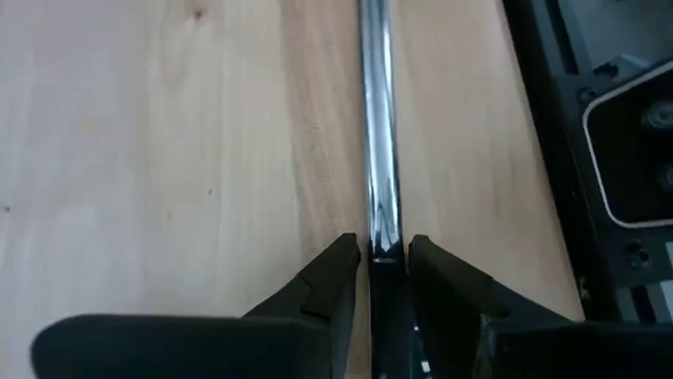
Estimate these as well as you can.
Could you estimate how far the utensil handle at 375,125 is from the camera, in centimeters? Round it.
10 cm
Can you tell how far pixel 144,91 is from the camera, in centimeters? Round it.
10 cm
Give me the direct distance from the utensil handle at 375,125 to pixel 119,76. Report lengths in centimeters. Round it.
8 cm
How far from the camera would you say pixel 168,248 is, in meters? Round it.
0.09 m
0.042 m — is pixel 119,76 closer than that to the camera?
no
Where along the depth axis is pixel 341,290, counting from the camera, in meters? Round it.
0.07 m
